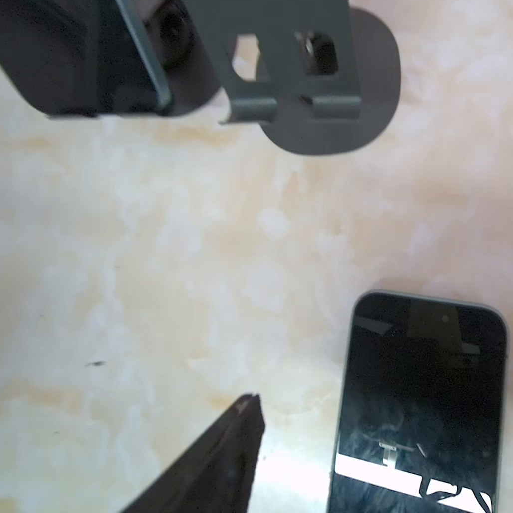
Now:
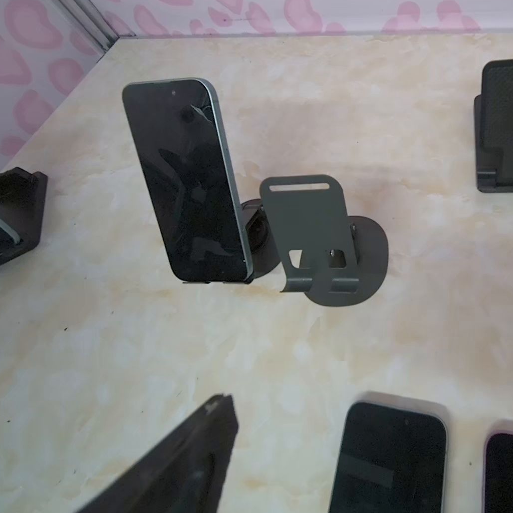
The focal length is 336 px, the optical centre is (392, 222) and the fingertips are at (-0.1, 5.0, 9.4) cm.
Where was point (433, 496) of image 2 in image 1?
[489, 416]
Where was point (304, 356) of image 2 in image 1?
[278, 230]
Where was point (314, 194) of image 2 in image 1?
out of view
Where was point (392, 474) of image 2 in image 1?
[424, 385]
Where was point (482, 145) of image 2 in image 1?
out of view
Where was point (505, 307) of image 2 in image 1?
out of view
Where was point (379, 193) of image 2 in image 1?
out of view
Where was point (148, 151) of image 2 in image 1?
out of view
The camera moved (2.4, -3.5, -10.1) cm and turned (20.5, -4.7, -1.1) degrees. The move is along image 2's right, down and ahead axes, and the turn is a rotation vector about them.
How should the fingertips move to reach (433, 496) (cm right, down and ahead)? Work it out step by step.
In image 1: (489, 416)
Lens distortion: small
Corrected for the turn = (489, 416) rotated by (-20.5, 4.7, 1.1) degrees = (556, 646)
Disparity in y = 646 - 496 = 150 px
Pixels from centre = 646 - 222 = 424 px
Depth = (focal length * move down - pixels from centre * move ahead) / disparity = (336 * (-3.5) - 424 * (-10.1)) / 150 = (-1176 - (-4282.4)) / 150 = 3106.4 / 150 = 20.7 cm
Right of the camera ≈ 2.6 cm
Down from the camera ≈ 15.8 cm
Offset = (right, down, depth) - fingertips = (2.6, 15.8, 20.7) - (-0.1, 5.0, 9.4) = (2.7, 10.8, 11.3) cm
Would closing now pinch that exact spot? no
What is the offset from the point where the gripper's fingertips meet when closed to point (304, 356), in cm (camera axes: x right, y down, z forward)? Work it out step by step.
In image 1: (278, 230)
Lens distortion: small
Corrected for the turn = (278, 230) rotated by (-20.5, 4.7, 1.1) degrees = (300, 353)
Disparity in x = 300 - 304 = -4 px, too small to triangulate
Estimated depth ≈ 26.7 cm
Right of the camera ≈ -7.0 cm
Down from the camera ≈ 10.0 cm
Offset = (right, down, depth) - fingertips = (-7.0, 10.0, 26.7) - (-0.1, 5.0, 9.4) = (-6.9, 5.0, 17.3) cm
Would closing now pinch that exact spot? no
